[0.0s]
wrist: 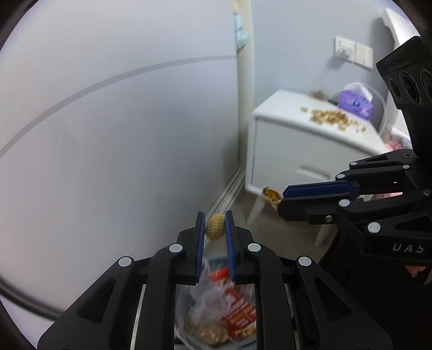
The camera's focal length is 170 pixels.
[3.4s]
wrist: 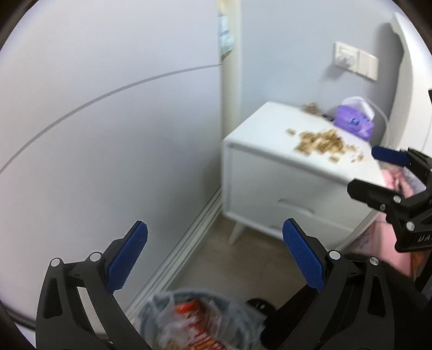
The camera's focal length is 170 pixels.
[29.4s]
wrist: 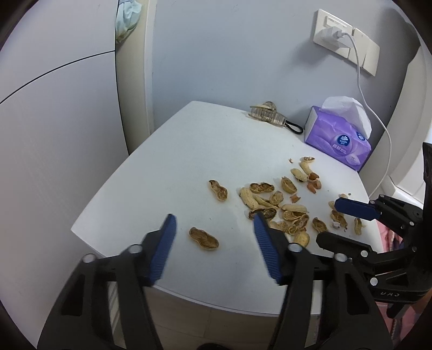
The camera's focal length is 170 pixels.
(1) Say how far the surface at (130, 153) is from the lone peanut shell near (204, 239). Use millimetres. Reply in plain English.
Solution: 425 mm or so.
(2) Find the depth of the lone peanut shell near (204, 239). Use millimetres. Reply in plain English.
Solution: Somewhere near 129 mm.
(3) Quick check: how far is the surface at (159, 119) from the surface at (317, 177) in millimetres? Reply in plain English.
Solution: 383 mm or so.
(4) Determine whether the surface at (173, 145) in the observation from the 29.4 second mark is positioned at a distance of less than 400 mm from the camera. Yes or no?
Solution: Yes.
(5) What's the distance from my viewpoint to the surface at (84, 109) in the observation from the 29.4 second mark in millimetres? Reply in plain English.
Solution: It's about 214 mm away.
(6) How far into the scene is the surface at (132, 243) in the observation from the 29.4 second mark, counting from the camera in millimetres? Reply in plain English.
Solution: It's roughly 118 mm from the lens.
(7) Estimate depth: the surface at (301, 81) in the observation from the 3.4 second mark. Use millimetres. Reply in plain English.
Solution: Looks like 452 mm.
